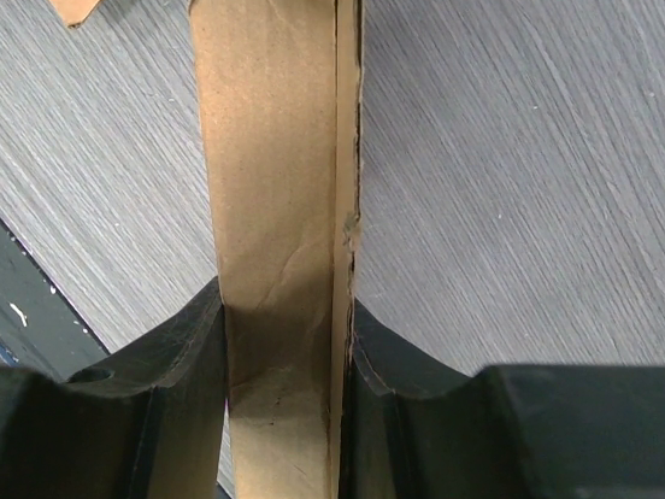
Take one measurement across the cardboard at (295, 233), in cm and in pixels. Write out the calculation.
Real span ≈ 3.2 cm
Endpoints: (215, 233), (357, 233)
Span in pixels = 357 - 215 = 142 px
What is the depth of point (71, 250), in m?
0.266
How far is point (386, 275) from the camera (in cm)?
25.0
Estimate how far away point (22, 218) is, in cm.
26.3
